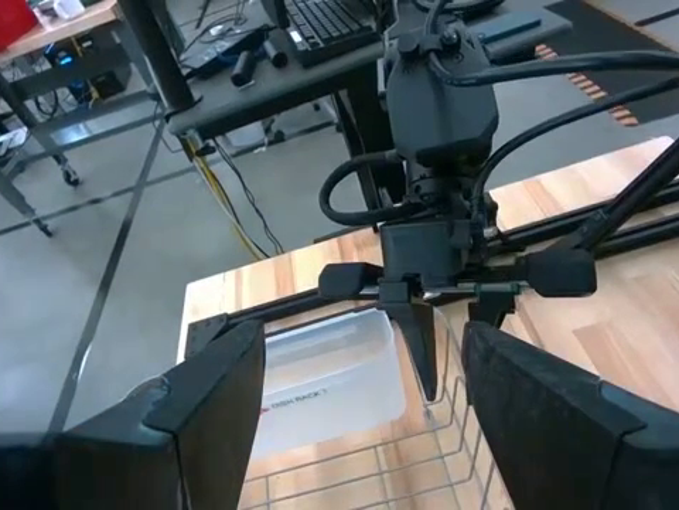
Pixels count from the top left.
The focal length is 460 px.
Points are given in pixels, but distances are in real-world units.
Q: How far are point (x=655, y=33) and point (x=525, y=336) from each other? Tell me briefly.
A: Somewhere around 270.6 centimeters.
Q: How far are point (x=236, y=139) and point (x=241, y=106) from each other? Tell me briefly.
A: Somewhere around 219.4 centimeters.
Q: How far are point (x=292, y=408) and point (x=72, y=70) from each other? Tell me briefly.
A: Somewhere around 308.6 centimeters.
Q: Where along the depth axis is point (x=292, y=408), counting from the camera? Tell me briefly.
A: About 39.5 centimeters.
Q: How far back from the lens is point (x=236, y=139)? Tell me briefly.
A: 294.8 centimeters from the camera.
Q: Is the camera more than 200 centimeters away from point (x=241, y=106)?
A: No.
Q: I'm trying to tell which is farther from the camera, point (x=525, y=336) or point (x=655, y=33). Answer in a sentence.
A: The farther one is point (x=655, y=33).
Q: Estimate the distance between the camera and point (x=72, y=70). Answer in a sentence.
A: I'd estimate 272.4 centimeters.
